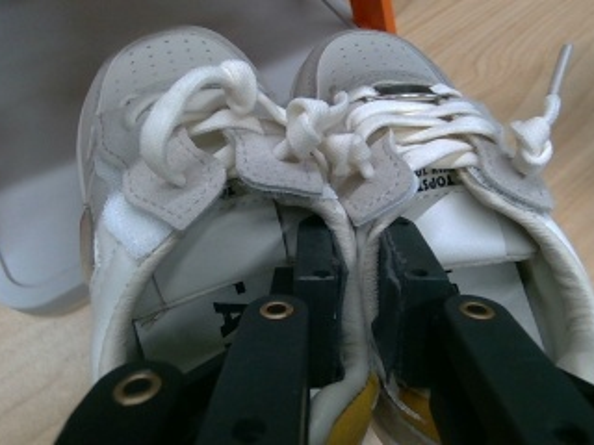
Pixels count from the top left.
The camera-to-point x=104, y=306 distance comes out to 8.6 cm.
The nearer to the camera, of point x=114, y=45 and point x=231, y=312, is point x=231, y=312.
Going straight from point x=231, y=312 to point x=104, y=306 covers 2.7 cm.
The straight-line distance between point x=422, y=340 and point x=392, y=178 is 3.7 cm.
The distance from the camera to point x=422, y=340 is 7.6 cm.
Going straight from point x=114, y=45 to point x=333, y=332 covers 23.6 cm.
